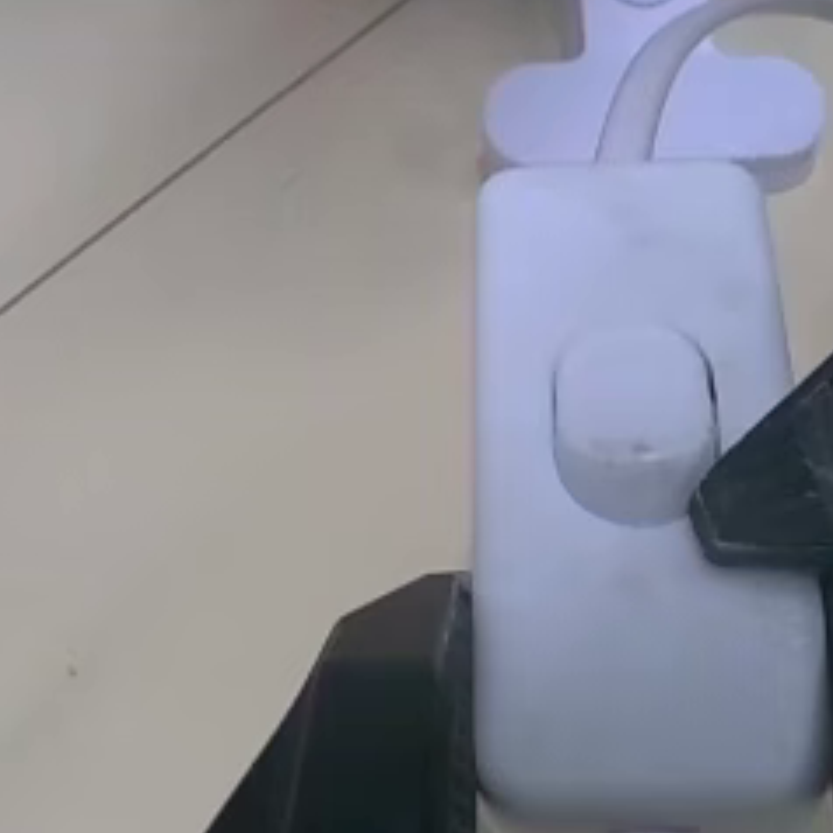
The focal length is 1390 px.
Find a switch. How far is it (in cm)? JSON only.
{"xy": [635, 488], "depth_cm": 8.9}
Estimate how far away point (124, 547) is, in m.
0.232
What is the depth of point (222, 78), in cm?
33.2
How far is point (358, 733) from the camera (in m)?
0.076
